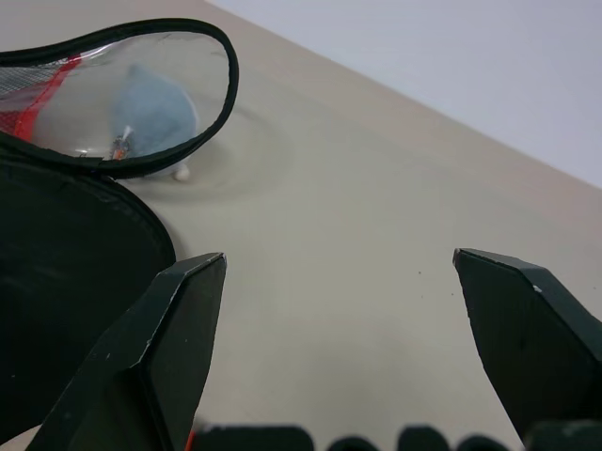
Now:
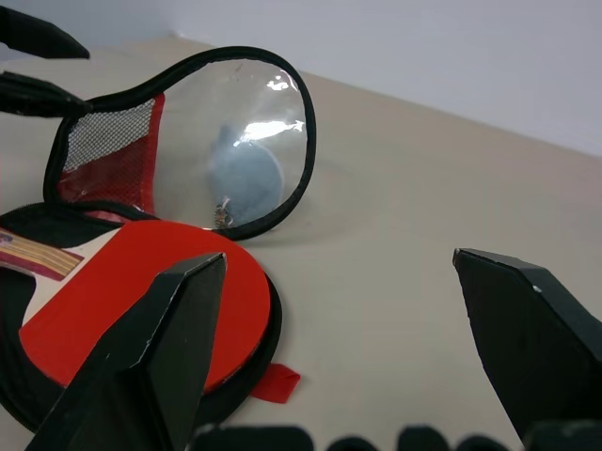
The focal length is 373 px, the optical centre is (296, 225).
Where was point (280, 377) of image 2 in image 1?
hidden
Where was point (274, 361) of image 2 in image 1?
hidden
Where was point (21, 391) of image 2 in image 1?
out of view
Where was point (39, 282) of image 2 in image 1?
out of view
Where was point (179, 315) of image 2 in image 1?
on the gripper
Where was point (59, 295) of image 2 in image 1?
out of view
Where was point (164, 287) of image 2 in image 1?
on the gripper
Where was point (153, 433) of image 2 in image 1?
on the gripper
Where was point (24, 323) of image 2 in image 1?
out of view
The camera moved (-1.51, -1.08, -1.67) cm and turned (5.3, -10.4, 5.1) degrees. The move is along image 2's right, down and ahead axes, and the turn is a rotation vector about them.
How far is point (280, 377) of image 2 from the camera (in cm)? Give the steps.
Match in image 1: hidden, so can't triangulate
Depth ≈ 22.9 cm
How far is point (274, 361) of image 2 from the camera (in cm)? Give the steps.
Match in image 1: hidden, so can't triangulate
Depth ≈ 24.2 cm
